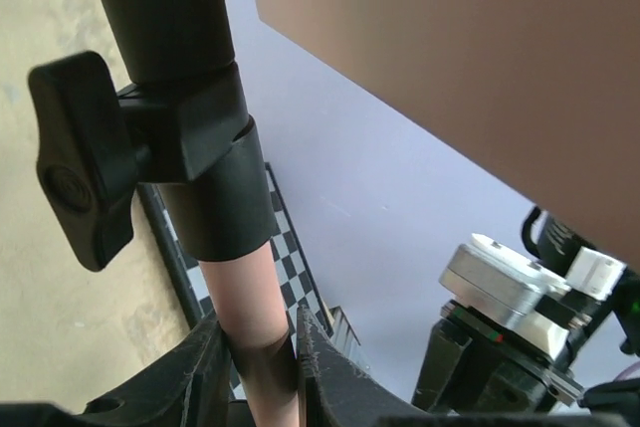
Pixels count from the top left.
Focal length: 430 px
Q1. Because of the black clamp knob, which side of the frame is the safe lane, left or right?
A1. right

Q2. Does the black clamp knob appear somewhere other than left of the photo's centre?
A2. no

